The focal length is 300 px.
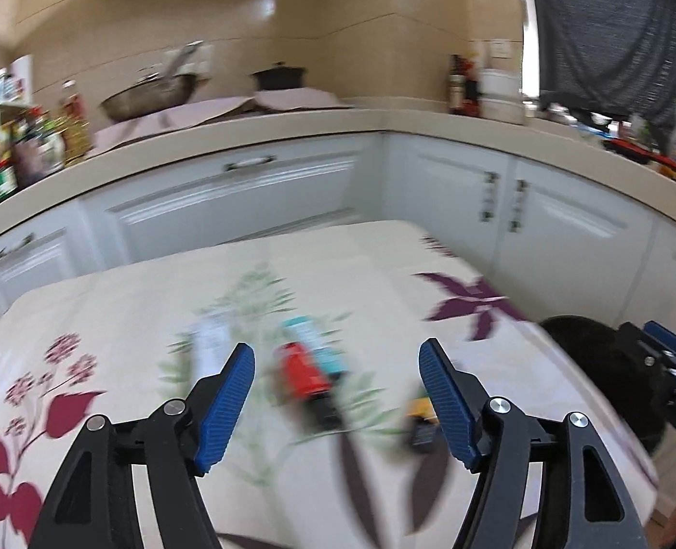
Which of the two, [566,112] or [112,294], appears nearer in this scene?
[112,294]

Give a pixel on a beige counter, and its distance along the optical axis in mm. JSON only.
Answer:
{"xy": [284, 122], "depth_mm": 603}

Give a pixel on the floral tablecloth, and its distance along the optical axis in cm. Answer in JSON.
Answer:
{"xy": [105, 315], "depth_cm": 27.8}

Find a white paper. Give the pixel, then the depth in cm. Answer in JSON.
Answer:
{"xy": [211, 345], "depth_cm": 21.5}

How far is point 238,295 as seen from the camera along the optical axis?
31.0 cm

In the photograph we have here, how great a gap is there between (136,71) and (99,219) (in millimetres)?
709

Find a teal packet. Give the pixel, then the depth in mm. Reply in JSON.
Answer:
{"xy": [313, 333], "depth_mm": 257}

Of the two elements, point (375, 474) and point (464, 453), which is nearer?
point (464, 453)

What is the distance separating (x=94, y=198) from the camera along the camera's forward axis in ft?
1.433

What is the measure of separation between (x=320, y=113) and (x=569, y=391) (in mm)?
711

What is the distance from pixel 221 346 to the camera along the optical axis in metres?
0.220

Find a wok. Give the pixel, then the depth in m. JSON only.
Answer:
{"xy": [153, 93], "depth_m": 0.539}

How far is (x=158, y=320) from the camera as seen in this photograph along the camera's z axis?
10.75 inches

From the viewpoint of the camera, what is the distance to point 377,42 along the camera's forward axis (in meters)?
0.772

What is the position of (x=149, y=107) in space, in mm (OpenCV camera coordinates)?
(-492, -437, 563)

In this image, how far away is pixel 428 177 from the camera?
722mm

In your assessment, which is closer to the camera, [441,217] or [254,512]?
[254,512]

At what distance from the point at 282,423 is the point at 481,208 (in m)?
0.628

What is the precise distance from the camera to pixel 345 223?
85.0 cm

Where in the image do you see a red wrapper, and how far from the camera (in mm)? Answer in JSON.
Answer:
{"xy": [302, 373], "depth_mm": 197}

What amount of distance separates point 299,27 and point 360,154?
2.598 feet

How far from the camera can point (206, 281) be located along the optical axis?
0.337 meters

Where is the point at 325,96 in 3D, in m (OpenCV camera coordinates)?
(-0.037, -0.559, 0.807)
